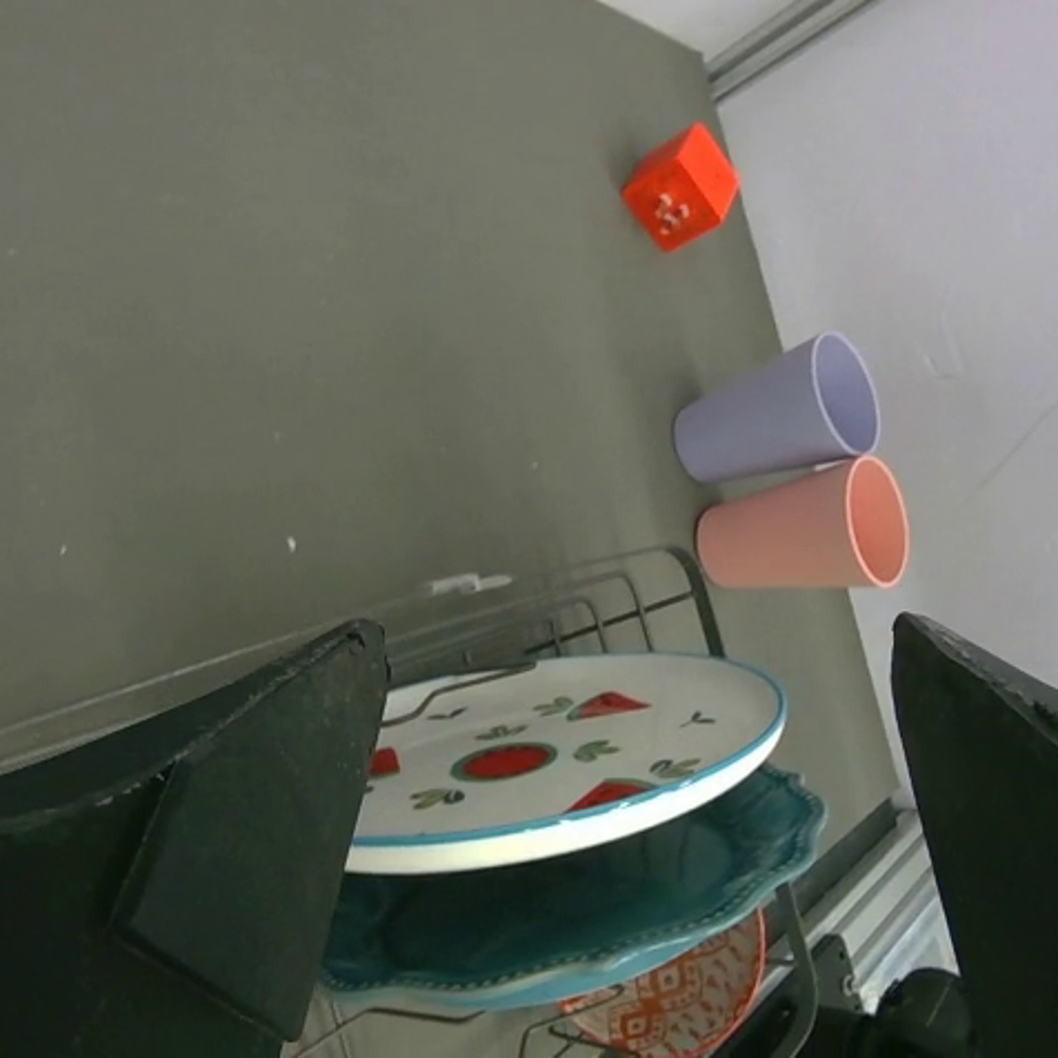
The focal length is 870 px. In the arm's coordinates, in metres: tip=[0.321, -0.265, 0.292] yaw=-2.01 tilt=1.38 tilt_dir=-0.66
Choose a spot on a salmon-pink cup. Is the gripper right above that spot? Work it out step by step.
Salmon-pink cup: at (827, 530)
Going straight down, the gripper lands at: (95, 777)
Offset right in the image ≈ 0.343 m
Offset up in the image ≈ 0.175 m
Image right, in the arm's axes = (cos(yaw), sin(yaw)) = (cos(-2.01), sin(-2.01)) = (-0.425, -0.905)
Image up, in the arm's axes = (-sin(yaw), cos(yaw)) = (0.905, -0.425)
Move = offset right × image right + offset up × image up = 0.343 × (-0.425, -0.905) + 0.175 × (0.905, -0.425) = (0.013, -0.385) m
Goal = tip + move = (0.321, -0.265) + (0.013, -0.385) = (0.334, -0.650) m
Distance to move = √(0.013² + (-0.385)²) = 0.385 m
Lined up (within 0.02 m)? 0.385 ≥ 0.02, so no
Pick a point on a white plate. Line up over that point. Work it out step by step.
White plate: at (565, 756)
Going straight down, the gripper lands at: (95, 777)
Offset right in the image ≈ 0.120 m
Offset up in the image ≈ 0.009 m
Image right, in the arm's axes = (cos(yaw), sin(yaw)) = (cos(-2.01), sin(-2.01)) = (-0.425, -0.905)
Image up, in the arm's axes = (-sin(yaw), cos(yaw)) = (0.905, -0.425)
Move = offset right × image right + offset up × image up = 0.120 × (-0.425, -0.905) + 0.009 × (0.905, -0.425) = (-0.043, -0.112) m
Goal = tip + move = (0.321, -0.265) + (-0.043, -0.112) = (0.278, -0.377) m
Distance to move = √((-0.043)² + (-0.112)²) = 0.120 m
Lined up already (within 0.02 m)? 0.120 ≥ 0.02, so no
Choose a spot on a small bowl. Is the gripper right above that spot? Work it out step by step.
Small bowl: at (674, 1012)
Going straight down, the gripper lands at: (95, 777)
Offset right in the image ≈ 0.230 m
Offset up in the image ≈ -0.087 m
Image right, in the arm's axes = (cos(yaw), sin(yaw)) = (cos(-2.01), sin(-2.01)) = (-0.425, -0.905)
Image up, in the arm's axes = (-sin(yaw), cos(yaw)) = (0.905, -0.425)
Move = offset right × image right + offset up × image up = 0.230 × (-0.425, -0.905) + (-0.087) × (0.905, -0.425) = (-0.176, -0.171) m
Goal = tip + move = (0.321, -0.265) + (-0.176, -0.171) = (0.145, -0.436) m
Distance to move = √((-0.176)² + (-0.171)²) = 0.245 m
Lined up (within 0.02 m)? 0.245 ≥ 0.02, so no
